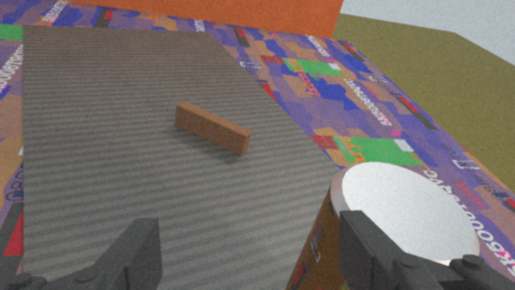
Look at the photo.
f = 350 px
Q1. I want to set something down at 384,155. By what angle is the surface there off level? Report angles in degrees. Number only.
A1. 0

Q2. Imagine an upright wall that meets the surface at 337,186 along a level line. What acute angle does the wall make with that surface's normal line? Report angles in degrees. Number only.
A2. 45

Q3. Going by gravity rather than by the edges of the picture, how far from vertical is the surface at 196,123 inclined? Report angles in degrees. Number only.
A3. 0

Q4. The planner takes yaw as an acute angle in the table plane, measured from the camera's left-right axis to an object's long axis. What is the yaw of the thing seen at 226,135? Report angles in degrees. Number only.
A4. 26

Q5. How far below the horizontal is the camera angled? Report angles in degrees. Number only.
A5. 34

